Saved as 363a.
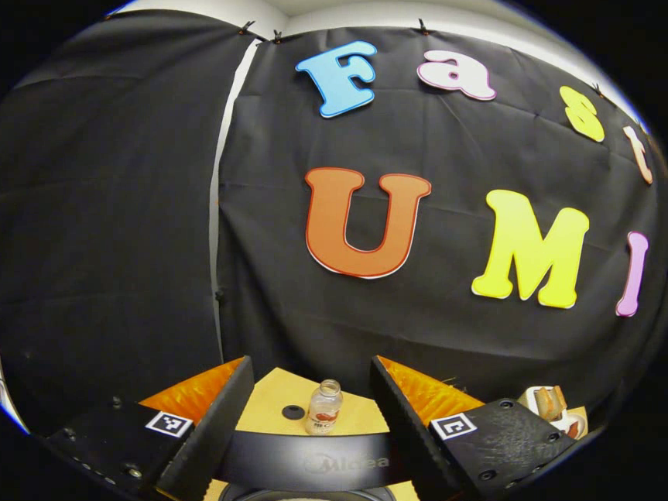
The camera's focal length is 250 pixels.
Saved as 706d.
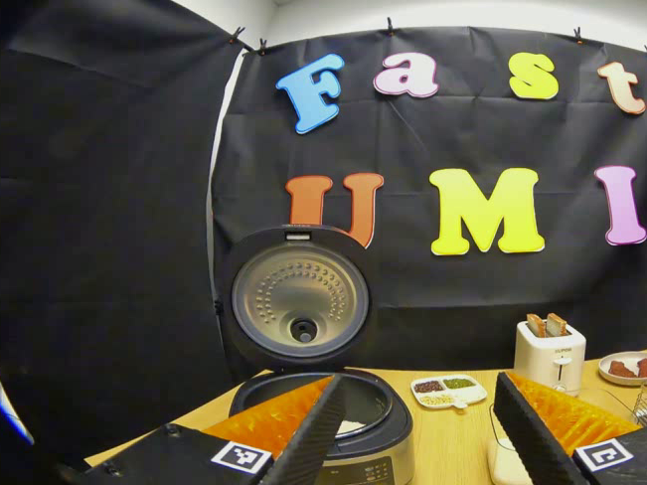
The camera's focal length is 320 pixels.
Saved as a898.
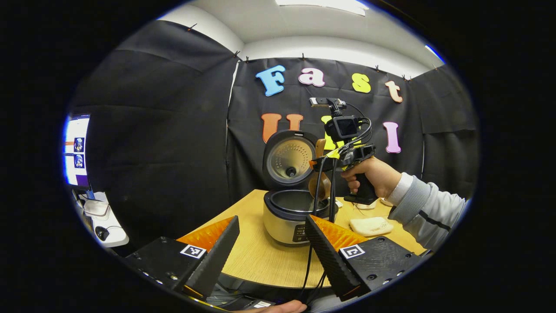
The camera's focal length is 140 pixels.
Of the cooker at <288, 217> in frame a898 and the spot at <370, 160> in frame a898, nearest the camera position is the spot at <370, 160> in frame a898.
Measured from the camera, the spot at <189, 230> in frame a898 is 0.751 meters away.
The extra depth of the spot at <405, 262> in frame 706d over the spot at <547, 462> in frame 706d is 0.871 meters.
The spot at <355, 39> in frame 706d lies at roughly 1.058 meters from the camera.
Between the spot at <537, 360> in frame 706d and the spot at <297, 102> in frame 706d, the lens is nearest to the spot at <537, 360> in frame 706d.
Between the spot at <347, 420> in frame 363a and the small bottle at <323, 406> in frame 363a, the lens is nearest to the small bottle at <323, 406> in frame 363a.
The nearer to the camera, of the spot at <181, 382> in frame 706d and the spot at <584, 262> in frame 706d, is the spot at <584, 262> in frame 706d.
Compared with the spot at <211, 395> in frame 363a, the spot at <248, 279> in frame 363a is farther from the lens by 0.663 meters.
